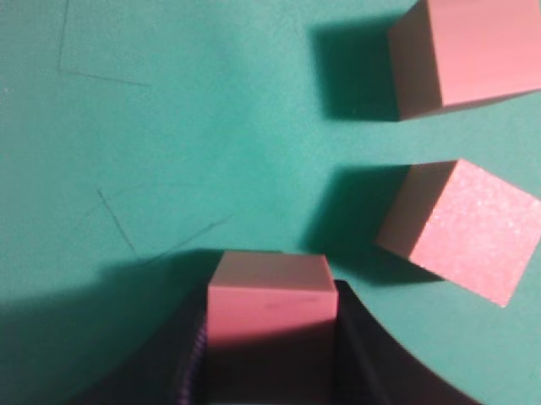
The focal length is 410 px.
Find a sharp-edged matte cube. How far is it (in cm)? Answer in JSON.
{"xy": [462, 224], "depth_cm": 11.4}
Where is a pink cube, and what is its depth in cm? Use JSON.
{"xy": [462, 54], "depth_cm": 11.2}
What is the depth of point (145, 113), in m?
0.134
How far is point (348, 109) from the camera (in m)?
0.140
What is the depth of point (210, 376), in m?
0.100
